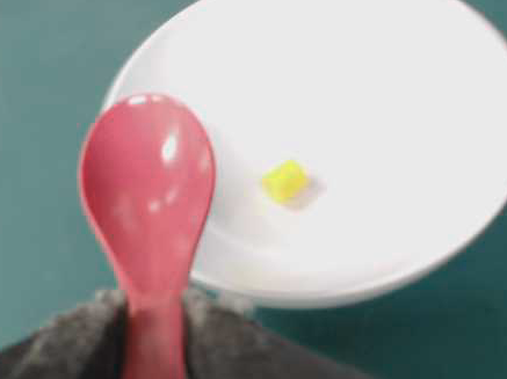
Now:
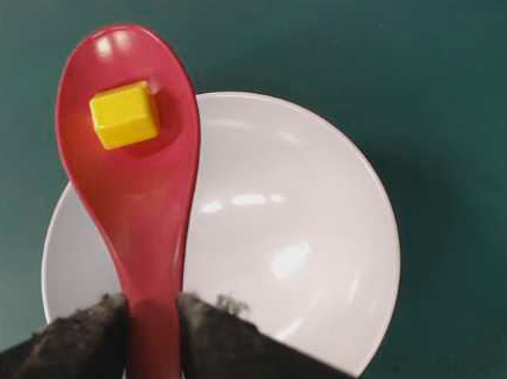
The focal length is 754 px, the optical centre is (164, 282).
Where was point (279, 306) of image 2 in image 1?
[362, 214]
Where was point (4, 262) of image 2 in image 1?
[49, 162]
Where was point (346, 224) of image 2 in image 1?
[454, 120]
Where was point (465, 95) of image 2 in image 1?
out of view
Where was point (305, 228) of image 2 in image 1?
[401, 139]
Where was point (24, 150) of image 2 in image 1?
[94, 66]
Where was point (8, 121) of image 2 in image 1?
[82, 41]
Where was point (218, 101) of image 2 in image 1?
out of view
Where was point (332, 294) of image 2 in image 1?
[430, 197]
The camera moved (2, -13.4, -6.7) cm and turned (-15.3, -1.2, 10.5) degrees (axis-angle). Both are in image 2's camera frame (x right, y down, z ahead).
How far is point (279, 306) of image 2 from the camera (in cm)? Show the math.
Same point in image 1: (362, 214)
Lens distortion: small
Without the rotation = (362, 214) rotated by (15.3, 1.2, -10.5) degrees = (357, -40)
Disparity in y = -40 - 306 = -346 px
Pixels from centre = -40 - 282 = -322 px
Depth = (focal length * move down - pixels from centre * move ahead) / disparity = (754 * (-13.4) - (-322) * (-6.7)) / (-346) = (-10103.6 - 2157.4) / (-346) = -12261 / (-346) = 35.4 cm
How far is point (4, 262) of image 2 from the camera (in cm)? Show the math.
Same point in image 1: (49, 162)
Lens distortion: small
Without the rotation = (49, 162) rotated by (15.3, 1.2, -10.5) degrees = (16, -33)
Disparity in y = -33 - 262 = -295 px
Pixels from centre = -33 - 282 = -315 px
Depth = (focal length * move down - pixels from centre * move ahead) / disparity = (754 * (-13.4) - (-315) * (-6.7)) / (-295) = (-10103.6 - 2110.5) / (-295) = -12214.1 / (-295) = 41.4 cm
